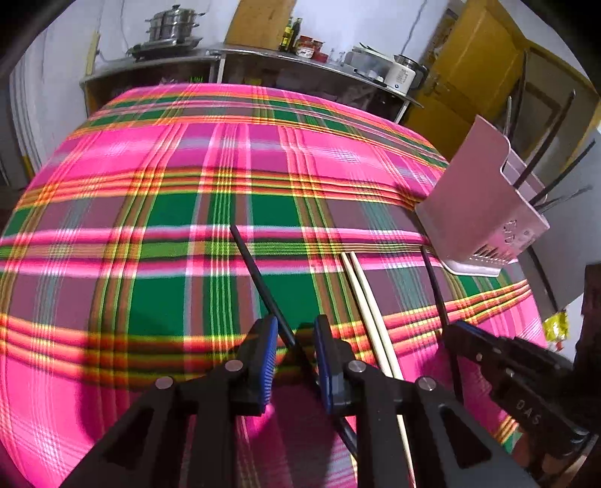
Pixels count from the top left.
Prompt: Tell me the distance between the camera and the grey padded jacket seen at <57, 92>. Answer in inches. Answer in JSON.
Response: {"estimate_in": null}

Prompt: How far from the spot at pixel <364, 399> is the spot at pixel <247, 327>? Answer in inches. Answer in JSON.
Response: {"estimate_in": 3.1}

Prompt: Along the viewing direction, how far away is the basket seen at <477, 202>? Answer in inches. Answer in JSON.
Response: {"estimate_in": 6.3}

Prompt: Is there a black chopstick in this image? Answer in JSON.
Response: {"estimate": true}

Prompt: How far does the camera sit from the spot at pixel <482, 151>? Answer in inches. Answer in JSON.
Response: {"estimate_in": 5.7}

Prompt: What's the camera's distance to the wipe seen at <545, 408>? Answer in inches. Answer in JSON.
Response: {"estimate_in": null}

